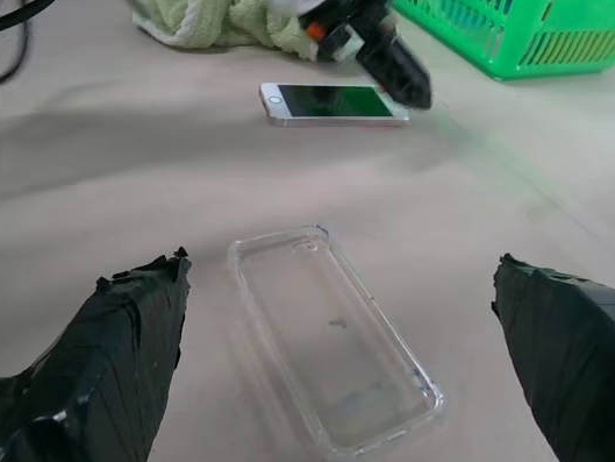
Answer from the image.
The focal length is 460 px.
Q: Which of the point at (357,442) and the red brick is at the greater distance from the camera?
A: can't see any red brick
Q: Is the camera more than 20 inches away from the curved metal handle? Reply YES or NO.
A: not in this picture
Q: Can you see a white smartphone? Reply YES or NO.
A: YES
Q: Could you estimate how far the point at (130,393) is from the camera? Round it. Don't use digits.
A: three inches
